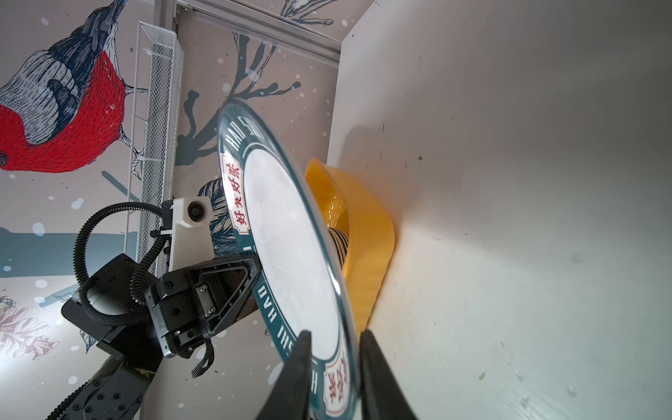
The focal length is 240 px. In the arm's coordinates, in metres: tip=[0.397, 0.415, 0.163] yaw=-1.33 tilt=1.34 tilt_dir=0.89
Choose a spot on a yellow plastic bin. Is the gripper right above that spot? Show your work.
Yellow plastic bin: at (371, 232)
Where the gripper would land: (551, 331)
Gap right in the image: about -0.117 m
Gap up in the image: about 0.089 m
Image right, in the arm's axes = (cos(yaw), sin(yaw)) = (cos(-1.33), sin(-1.33)) = (0.238, -0.971)
Image up, in the arm's axes = (-sin(yaw), cos(yaw)) = (0.971, 0.238)
Move = gap right * image right + gap up * image up = -0.117 * (0.238, -0.971) + 0.089 * (0.971, 0.238) = (0.059, 0.135) m
Goal = tip + move = (0.397, 0.415) + (0.059, 0.135) = (0.456, 0.550) m
Length of the move = sqrt(0.059^2 + 0.135^2) = 0.147 m
Lined up (within 0.02 m)? 0.147 >= 0.02, so no
